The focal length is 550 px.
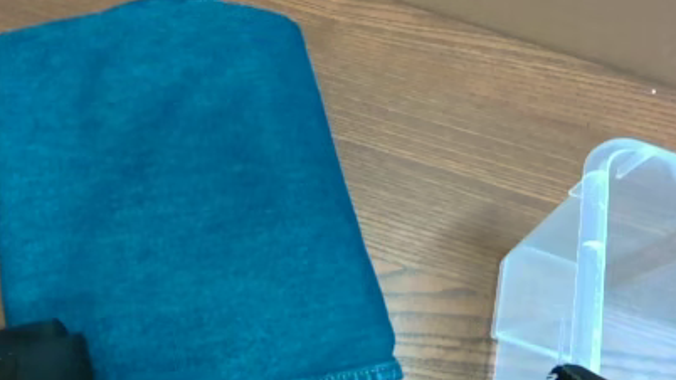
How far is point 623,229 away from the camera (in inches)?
14.85

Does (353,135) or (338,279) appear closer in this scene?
(338,279)

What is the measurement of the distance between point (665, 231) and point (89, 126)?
1.234 feet

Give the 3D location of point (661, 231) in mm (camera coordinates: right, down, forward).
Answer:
(206, 26, 370)

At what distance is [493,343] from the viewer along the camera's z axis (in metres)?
0.400

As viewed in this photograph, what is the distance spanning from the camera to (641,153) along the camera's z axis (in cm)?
31.9

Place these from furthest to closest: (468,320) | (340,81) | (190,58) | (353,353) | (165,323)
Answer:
1. (340,81)
2. (468,320)
3. (190,58)
4. (353,353)
5. (165,323)

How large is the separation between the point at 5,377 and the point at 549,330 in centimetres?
29.3

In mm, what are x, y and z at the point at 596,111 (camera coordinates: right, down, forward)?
(231, -71, 516)

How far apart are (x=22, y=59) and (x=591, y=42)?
47.9 cm

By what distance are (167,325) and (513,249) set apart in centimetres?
25.5

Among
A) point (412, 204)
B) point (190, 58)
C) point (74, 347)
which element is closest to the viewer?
point (74, 347)

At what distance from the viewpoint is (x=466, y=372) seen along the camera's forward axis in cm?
38.3

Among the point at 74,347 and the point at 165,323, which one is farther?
the point at 165,323

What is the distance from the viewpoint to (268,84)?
372mm

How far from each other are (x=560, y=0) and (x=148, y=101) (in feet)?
1.191

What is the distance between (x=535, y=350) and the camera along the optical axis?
0.326 metres

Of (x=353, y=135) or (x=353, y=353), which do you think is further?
(x=353, y=135)

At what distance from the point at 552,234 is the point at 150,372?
0.829ft

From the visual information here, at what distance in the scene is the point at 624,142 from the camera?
0.319 meters

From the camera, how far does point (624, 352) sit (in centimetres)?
41.5

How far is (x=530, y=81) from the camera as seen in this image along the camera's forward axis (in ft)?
1.688

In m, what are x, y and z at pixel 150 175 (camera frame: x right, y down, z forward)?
(-0.118, -0.009, 0.333)
